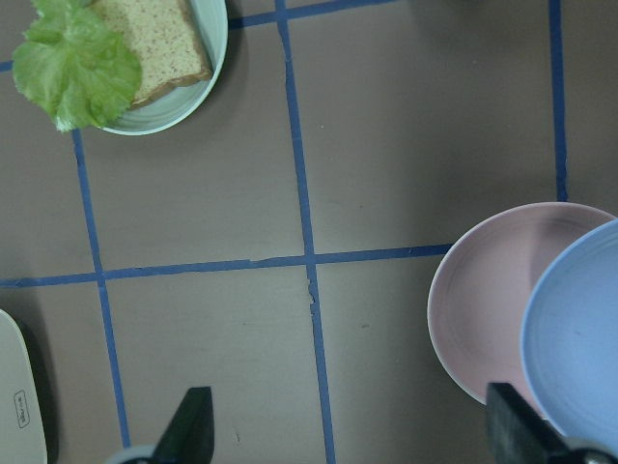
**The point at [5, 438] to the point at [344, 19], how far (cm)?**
approx. 55.9 cm

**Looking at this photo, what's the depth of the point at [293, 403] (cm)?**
approx. 48.4 cm

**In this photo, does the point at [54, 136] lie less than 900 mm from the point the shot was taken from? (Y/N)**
Y

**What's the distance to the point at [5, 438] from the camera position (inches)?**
approx. 18.9 in

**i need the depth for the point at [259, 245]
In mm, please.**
approx. 469 mm

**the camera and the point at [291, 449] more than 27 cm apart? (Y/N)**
Y

